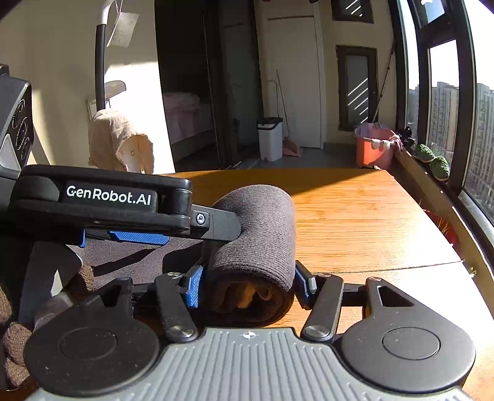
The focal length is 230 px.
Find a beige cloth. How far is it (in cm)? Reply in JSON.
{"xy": [117, 146], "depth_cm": 46.7}
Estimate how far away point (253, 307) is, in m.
0.130
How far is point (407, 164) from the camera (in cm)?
151.2
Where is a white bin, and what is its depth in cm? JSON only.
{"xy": [270, 128], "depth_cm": 196.1}
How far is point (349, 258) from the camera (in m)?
0.208
